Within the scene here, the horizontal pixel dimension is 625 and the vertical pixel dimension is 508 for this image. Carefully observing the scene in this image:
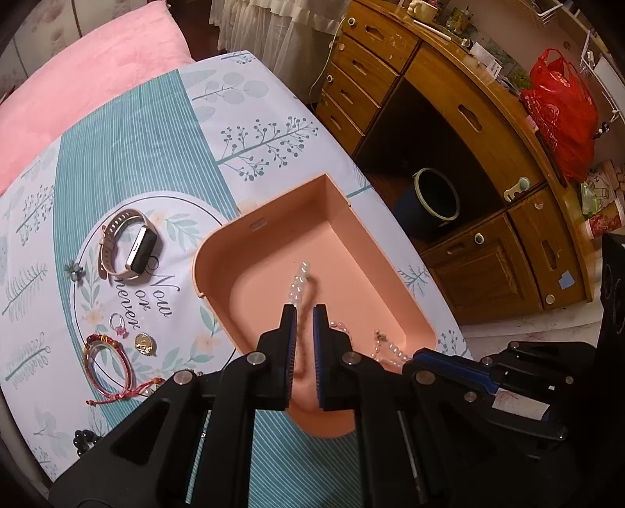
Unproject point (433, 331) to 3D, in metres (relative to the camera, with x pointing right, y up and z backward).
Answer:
(0.103, -0.068, -0.168)

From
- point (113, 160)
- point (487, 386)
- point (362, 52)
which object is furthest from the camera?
point (362, 52)

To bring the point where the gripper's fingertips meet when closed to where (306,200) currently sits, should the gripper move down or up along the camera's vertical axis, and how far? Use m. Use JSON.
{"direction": "up", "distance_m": 0.075}

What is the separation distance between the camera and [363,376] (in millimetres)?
68

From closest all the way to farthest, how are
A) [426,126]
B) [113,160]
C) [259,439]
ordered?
[259,439] → [113,160] → [426,126]

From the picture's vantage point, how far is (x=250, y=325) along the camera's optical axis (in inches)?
7.38

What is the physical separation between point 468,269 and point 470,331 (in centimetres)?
31.4

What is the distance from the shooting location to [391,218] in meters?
0.250

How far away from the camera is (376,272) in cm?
20.2

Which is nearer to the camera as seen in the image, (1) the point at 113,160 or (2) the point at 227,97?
(1) the point at 113,160

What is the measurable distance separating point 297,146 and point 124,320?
0.254 meters

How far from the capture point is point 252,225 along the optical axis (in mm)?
182

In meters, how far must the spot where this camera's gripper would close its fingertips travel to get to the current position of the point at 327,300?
0.079

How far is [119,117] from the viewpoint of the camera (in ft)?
0.747

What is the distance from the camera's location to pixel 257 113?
26.3 centimetres

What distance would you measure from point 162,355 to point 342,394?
173mm

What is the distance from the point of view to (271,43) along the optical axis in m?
0.847

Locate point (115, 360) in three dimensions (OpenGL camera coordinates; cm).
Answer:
(-17.5, -10.4, -14.9)

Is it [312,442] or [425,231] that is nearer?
[312,442]

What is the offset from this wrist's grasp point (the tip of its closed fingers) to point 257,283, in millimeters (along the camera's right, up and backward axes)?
(-41, 4, -69)

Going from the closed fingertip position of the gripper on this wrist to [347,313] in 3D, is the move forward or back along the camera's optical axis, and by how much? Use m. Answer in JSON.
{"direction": "forward", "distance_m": 0.076}

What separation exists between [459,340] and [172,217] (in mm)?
332

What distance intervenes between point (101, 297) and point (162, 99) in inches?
10.59

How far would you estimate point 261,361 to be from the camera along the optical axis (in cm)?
7.6

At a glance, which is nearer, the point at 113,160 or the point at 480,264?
the point at 113,160

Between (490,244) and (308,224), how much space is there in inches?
27.08

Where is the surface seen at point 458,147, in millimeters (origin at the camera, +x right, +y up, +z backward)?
(629, 413, -793)
